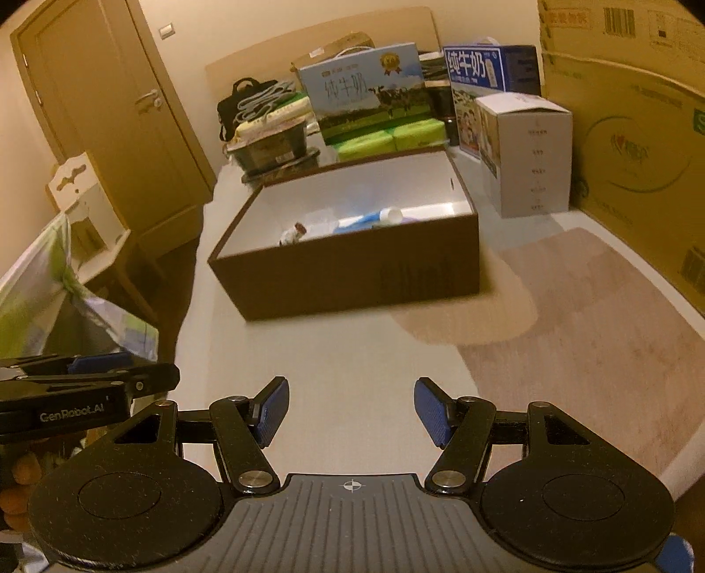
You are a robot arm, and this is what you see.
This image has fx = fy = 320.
> what depth is the surface at (452, 51) at
Give it in centimetres. Leave out the unit.
54.2
> what depth is the surface at (531, 321) at
Give it in centimetres. Leave out the unit.
34.8
> what depth is the surface at (476, 265) at
Give it in centimetres. Leave out the unit.
37.0
> what depth is the surface at (610, 167) at
Give it in centimetres. Leave out the unit.
35.0
> what depth is the surface at (261, 308) at
Give it in centimetres. Leave out the unit.
45.6
> what depth is the surface at (482, 269) at
Give it in centimetres. Leave out the unit.
43.2
> distance camera the surface at (263, 241)
Give it in centimetres. Leave out the unit.
56.7
> Find the distance between the surface at (261, 308) and the surface at (531, 321). Give it in centimetres. Leave out the unit.
35.7
